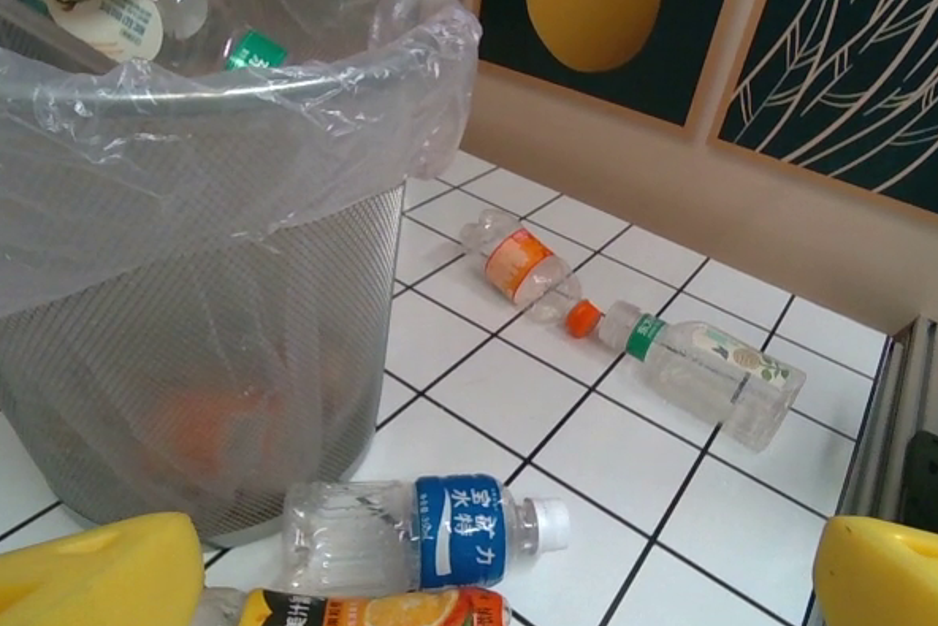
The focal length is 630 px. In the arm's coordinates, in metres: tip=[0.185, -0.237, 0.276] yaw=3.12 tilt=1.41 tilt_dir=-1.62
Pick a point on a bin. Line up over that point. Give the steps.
Bin: pixel (197, 227)
Going straight down, the gripper lands: below the image
Error right in the image ~ -0.104 m
Error up in the image ~ 0.140 m
Image right, in the arm's axes = (cos(yaw), sin(yaw)) = (cos(3.12), sin(3.12)) = (-1.000, 0.022)
Image up, in the arm's axes = (-sin(yaw), cos(yaw)) = (-0.022, -1.000)
Move = error right * image right + error up * image up = -0.104 * (-1.000, 0.022) + 0.140 * (-0.022, -1.000) = (0.101, -0.142) m
Target = tip + move = (0.185, -0.237) + (0.101, -0.142) = (0.286, -0.379) m
Distance to move = sqrt(0.101**2 + (-0.142)**2) = 0.174 m
Already lined up (within 0.02 m)? 0.174 >= 0.02, so no
